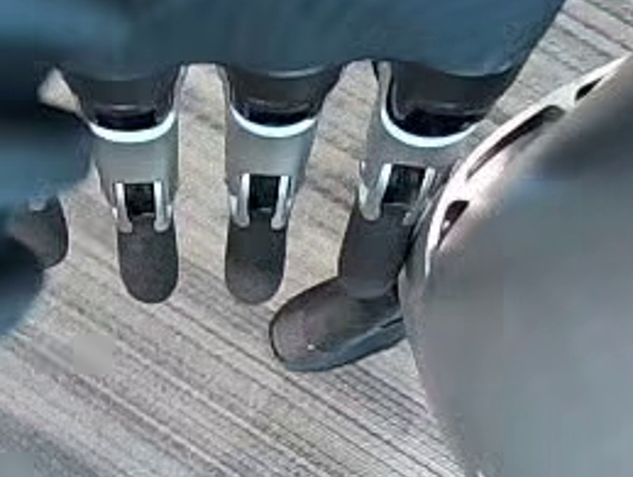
Question: How far would I have to move to get from point column 580, row 402 to point column 306, row 123 in a straight line?
(A) 2.8 in
(B) 4.9 in
(C) 1.7 in
Answer: (A)

Question: How far is point column 169, row 59 from point column 565, row 470?
(A) 3.3 in
(B) 5.6 in
(C) 1.2 in
(D) 2.0 in
Answer: (A)

Question: Based on this photo, what's the distance between point column 460, row 62 and point column 54, row 30?
(A) 2.2 in
(B) 1.3 in
(C) 3.7 in
Answer: (A)

Question: For this photo, is point column 306, row 123 or point column 460, row 62 closer to the camera?
(A) point column 460, row 62
(B) point column 306, row 123
Answer: (A)

Question: quick check: point column 580, row 402 or point column 54, row 30 closer to cam?
(A) point column 580, row 402
(B) point column 54, row 30
Answer: (B)

Question: Give the depth of point column 169, row 59 relative to the camera.
(A) 2.3 in
(B) 3.9 in
Answer: (B)

Question: Can you tell how far point column 565, row 470 is from the camera?
(A) 7.9 in
(B) 4.6 in
Answer: (B)

Question: Distance of point column 578, row 206 from the lens?
(A) 6.7 in
(B) 4.7 in
(C) 2.2 in
(D) 3.2 in
Answer: (B)

